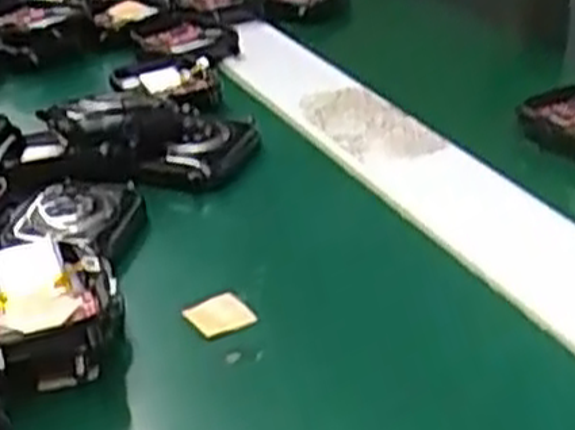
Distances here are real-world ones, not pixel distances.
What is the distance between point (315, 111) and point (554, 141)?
0.088 m

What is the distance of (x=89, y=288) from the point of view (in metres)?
0.249

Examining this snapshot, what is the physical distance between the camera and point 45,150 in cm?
33.7

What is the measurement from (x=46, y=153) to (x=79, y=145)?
0.047ft

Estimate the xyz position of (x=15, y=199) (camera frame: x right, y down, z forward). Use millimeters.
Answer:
(-85, -5, 310)

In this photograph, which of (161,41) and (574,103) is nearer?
(574,103)

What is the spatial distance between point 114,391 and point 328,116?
0.543ft

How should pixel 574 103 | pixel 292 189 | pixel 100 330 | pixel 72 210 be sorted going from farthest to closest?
pixel 574 103, pixel 292 189, pixel 72 210, pixel 100 330

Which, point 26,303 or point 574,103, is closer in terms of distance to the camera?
point 26,303

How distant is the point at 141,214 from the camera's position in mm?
314

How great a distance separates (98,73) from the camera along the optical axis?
41.1 centimetres

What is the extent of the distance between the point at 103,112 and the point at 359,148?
9.0 cm

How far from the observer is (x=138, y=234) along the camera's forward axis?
309mm

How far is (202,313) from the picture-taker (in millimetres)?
265

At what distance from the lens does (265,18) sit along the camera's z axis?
1.589 ft

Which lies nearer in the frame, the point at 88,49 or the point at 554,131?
the point at 554,131

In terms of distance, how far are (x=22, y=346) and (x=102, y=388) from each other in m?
0.024

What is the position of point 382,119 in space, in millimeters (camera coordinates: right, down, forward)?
(35, -35, 370)

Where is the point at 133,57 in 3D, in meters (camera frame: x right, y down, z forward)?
(-0.065, -0.066, 0.417)

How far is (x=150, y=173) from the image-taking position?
332 mm

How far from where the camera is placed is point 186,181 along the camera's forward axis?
32.8 centimetres

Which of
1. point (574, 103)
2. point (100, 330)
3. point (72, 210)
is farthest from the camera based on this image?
point (574, 103)

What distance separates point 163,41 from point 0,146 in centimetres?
11.9
